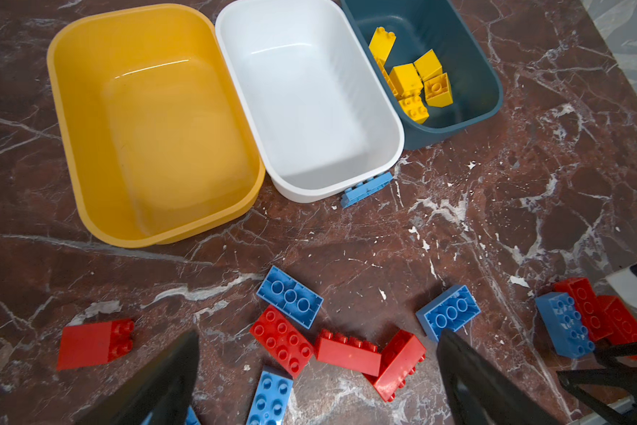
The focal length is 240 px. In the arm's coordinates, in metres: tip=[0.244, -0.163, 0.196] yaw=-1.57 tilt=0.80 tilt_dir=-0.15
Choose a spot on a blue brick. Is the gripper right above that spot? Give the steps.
Blue brick: at (281, 291)
Where the gripper would land: (289, 314)
Offset right in the picture ≈ -0.010 m
Offset up in the picture ≈ 0.021 m
Picture right, in the arm's axes = (cos(yaw), sin(yaw)) = (cos(-1.57), sin(-1.57)) = (0.001, -1.000)
Picture up, in the arm's axes = (-sin(yaw), cos(yaw)) = (1.000, 0.001)
Move = offset right × picture right + offset up × picture up = -0.010 × (0.001, -1.000) + 0.021 × (1.000, 0.001) = (0.021, 0.010) m
Goal = tip + move = (0.244, -0.163) + (0.021, 0.010) = (0.265, -0.153) m
Distance to move = √(0.021² + 0.010²) = 0.023 m
Lined up (within 0.02 m)? 0.023 ≥ 0.02, so no
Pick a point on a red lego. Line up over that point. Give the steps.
Red lego: at (92, 344)
Where the gripper would land: (289, 314)
Offset right in the picture ≈ -0.172 m
Offset up in the picture ≈ -0.019 m
Picture right, in the arm's axes = (cos(yaw), sin(yaw)) = (cos(-1.57), sin(-1.57)) = (0.001, -1.000)
Picture up, in the arm's axes = (-sin(yaw), cos(yaw)) = (1.000, 0.001)
Move = offset right × picture right + offset up × picture up = -0.172 × (0.001, -1.000) + (-0.019) × (1.000, 0.001) = (-0.019, 0.172) m
Goal = tip + move = (0.244, -0.163) + (-0.019, 0.172) = (0.225, 0.009) m
Distance to move = √((-0.019)² + 0.172²) = 0.173 m
Lined up to begin with (within 0.02 m)? 0.173 ≥ 0.02, so no
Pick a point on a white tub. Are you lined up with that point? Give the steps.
White tub: at (327, 129)
Where the gripper would land: (289, 314)
Offset right in the picture ≈ 0.046 m
Offset up in the picture ≈ 0.218 m
Picture right, in the arm's axes = (cos(yaw), sin(yaw)) = (cos(-1.57), sin(-1.57)) = (0.001, -1.000)
Picture up, in the arm's axes = (-sin(yaw), cos(yaw)) = (1.000, 0.001)
Move = offset right × picture right + offset up × picture up = 0.046 × (0.001, -1.000) + 0.218 × (1.000, 0.001) = (0.218, -0.046) m
Goal = tip + move = (0.244, -0.163) + (0.218, -0.046) = (0.462, -0.209) m
Distance to move = √(0.218² + (-0.046)²) = 0.223 m
Lined up (within 0.02 m)? 0.223 ≥ 0.02, so no
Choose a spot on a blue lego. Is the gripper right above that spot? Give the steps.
Blue lego: at (453, 309)
Where the gripper would land: (289, 314)
Offset right in the picture ≈ 0.185 m
Offset up in the picture ≈ 0.001 m
Picture right, in the arm's axes = (cos(yaw), sin(yaw)) = (cos(-1.57), sin(-1.57)) = (0.001, -1.000)
Picture up, in the arm's axes = (-sin(yaw), cos(yaw)) = (1.000, 0.001)
Move = offset right × picture right + offset up × picture up = 0.185 × (0.001, -1.000) + 0.001 × (1.000, 0.001) = (0.001, -0.185) m
Goal = tip + move = (0.244, -0.163) + (0.001, -0.185) = (0.245, -0.348) m
Distance to move = √(0.001² + (-0.185)²) = 0.185 m
Lined up (within 0.02 m)? 0.185 ≥ 0.02, so no
